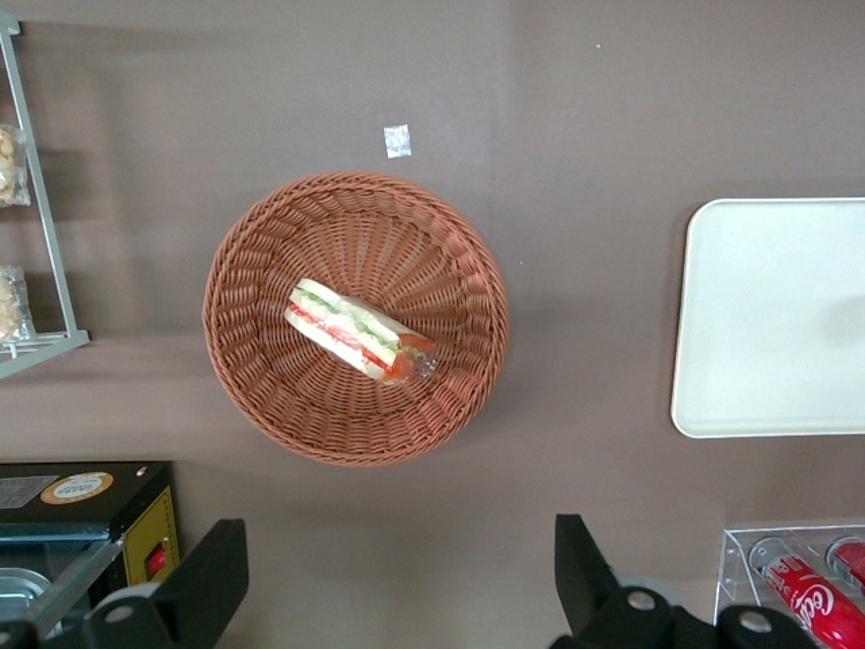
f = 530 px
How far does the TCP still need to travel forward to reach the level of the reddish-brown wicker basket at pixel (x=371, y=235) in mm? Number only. 386
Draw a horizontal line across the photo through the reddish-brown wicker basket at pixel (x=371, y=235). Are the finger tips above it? no
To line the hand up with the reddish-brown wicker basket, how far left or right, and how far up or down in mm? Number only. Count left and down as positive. 52, -87
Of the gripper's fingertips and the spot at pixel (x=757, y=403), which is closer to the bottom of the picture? the gripper's fingertips
